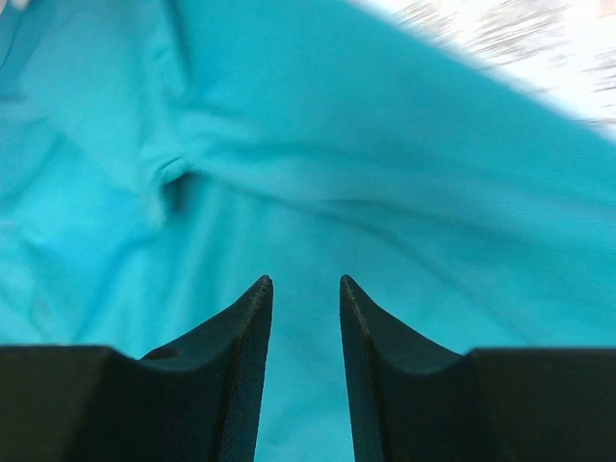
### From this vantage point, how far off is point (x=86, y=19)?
Approx. 244 millimeters

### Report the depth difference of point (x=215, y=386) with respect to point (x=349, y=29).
Approx. -130 millimeters

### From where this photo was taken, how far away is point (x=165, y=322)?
Approx. 250 millimeters

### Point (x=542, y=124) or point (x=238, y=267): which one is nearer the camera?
Point (x=542, y=124)

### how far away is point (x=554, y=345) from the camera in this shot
Approx. 189 millimeters

